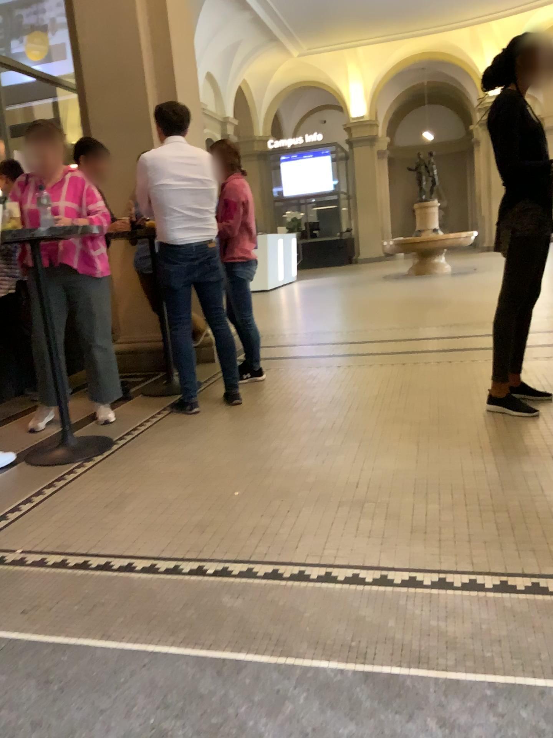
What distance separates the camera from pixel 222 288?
388 cm

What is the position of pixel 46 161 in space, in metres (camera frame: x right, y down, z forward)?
(-1.28, -1.13, 3.41)

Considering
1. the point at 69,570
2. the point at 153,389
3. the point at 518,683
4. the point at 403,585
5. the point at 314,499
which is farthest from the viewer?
the point at 153,389

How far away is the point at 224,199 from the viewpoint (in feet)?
13.2

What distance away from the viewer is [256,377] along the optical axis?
447cm

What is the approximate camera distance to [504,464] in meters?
2.47

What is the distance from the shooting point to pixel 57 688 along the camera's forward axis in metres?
1.42

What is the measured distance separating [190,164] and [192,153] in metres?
0.08

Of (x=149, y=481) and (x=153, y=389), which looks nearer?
(x=149, y=481)

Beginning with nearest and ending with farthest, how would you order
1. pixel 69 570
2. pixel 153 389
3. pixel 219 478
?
pixel 69 570, pixel 219 478, pixel 153 389

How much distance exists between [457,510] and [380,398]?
1530 mm

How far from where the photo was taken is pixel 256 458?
2.84 metres

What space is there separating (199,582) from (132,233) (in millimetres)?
2833

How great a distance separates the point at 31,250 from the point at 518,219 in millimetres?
2517

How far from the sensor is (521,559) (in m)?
1.76

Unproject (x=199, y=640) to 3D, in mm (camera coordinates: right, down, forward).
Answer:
(-197, 680, 1538)

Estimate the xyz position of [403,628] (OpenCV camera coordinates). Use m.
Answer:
(0.31, 0.64, 1.51)

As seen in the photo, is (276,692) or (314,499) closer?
(276,692)

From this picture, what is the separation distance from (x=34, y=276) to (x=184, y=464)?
153 cm

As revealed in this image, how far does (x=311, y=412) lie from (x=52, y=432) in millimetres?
1457

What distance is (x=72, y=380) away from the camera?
12.4 ft

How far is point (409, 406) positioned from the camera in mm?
3391

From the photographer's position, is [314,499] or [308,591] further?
[314,499]
